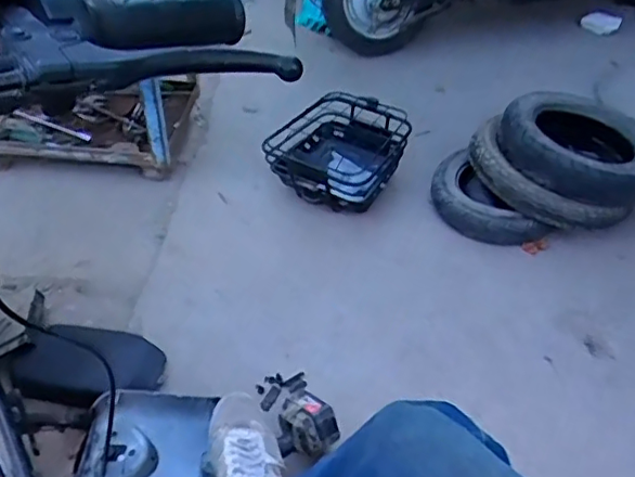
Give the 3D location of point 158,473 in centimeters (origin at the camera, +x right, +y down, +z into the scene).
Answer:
(-26.9, 39.7, 104.1)

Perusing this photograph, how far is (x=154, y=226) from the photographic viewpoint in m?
1.484

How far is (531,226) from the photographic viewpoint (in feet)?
4.511

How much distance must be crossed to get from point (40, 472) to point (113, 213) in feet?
2.034

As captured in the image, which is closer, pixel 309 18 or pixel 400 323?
pixel 400 323

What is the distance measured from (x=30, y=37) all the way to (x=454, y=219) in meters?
1.208

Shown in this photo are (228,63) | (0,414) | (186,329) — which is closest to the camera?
(228,63)

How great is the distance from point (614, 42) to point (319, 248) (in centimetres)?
114.1

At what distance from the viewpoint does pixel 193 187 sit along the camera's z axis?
5.075 feet

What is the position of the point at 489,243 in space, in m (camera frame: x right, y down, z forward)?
(0.388, 0.011, 1.392)

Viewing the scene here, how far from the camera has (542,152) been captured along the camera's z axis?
1334 mm

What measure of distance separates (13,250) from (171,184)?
0.408m

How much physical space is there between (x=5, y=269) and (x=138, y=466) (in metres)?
0.709

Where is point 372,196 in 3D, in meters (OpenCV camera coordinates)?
(0.127, -0.097, 1.431)

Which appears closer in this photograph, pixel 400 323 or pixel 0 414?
pixel 0 414

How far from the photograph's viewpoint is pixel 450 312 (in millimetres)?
1311

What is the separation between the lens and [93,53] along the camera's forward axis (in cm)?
30.6

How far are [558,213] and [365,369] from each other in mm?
548

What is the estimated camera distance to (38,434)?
1.100 m

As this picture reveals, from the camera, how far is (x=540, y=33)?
1340mm

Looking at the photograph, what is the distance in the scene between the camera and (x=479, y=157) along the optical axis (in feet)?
4.623

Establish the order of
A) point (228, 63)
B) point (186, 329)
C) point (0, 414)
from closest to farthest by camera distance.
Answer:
point (228, 63)
point (0, 414)
point (186, 329)

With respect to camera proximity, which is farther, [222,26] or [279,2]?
[279,2]
